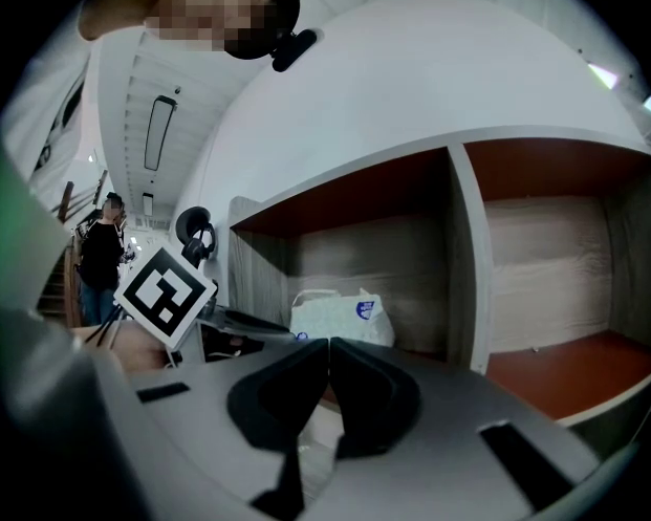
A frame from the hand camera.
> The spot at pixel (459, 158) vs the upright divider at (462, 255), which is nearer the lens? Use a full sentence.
The nearer to the camera, of the spot at pixel (459, 158) and the upright divider at (462, 255), is the spot at pixel (459, 158).
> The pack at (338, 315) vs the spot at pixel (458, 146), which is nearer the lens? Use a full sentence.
The nearer to the camera, of the pack at (338, 315) and the spot at pixel (458, 146), is the spot at pixel (458, 146).
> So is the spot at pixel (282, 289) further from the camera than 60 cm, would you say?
No.
